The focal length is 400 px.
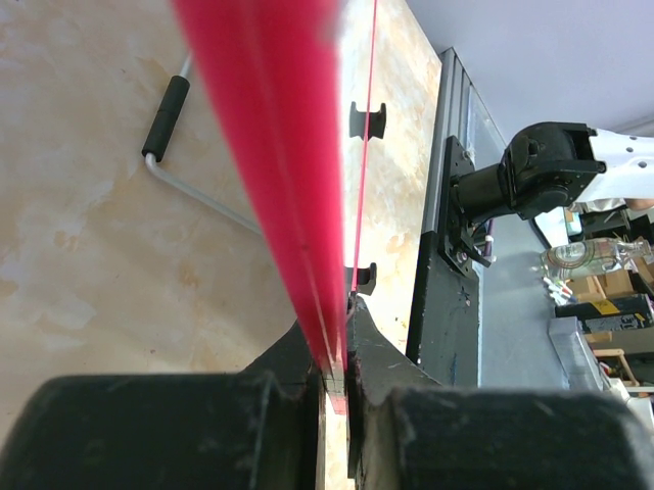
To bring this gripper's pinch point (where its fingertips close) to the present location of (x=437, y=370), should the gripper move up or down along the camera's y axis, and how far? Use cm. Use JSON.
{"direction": "down", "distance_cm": 9.6}

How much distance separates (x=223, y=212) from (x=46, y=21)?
4.59 inches

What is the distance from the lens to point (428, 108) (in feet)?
1.651

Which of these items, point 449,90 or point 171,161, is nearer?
point 171,161

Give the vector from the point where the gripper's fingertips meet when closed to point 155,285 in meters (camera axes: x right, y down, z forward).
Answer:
(-0.085, 0.000, 0.040)

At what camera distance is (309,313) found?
2.81 inches

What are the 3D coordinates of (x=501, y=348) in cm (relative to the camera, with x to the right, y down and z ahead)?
(21.6, 13.2, 50.7)

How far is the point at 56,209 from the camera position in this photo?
0.537 ft

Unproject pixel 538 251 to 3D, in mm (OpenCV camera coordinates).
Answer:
(392, 11, 755)

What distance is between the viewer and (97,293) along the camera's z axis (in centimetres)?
16.9

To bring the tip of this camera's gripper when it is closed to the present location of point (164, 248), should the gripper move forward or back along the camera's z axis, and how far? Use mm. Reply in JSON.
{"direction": "forward", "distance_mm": 47}

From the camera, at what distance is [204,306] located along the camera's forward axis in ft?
0.676

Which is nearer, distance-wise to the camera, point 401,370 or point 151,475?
point 151,475

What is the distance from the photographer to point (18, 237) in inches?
5.97

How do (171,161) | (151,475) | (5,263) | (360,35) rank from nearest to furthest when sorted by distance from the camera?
(151,475), (5,263), (171,161), (360,35)

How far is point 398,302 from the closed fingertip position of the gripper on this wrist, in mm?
213

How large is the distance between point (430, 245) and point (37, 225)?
1.111 feet

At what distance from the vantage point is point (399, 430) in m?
0.033

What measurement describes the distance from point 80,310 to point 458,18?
26.20 inches

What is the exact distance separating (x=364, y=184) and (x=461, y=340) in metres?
0.205

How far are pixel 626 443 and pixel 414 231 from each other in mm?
380

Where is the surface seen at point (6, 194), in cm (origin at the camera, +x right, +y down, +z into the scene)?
(-12.5, -2.0, 15.2)

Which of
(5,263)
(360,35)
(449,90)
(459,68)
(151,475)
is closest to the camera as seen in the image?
(151,475)

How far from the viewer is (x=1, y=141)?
0.507 feet

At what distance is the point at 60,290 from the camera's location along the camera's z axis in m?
0.159

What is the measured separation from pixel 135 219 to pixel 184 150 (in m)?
0.052

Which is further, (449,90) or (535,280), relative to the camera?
(535,280)
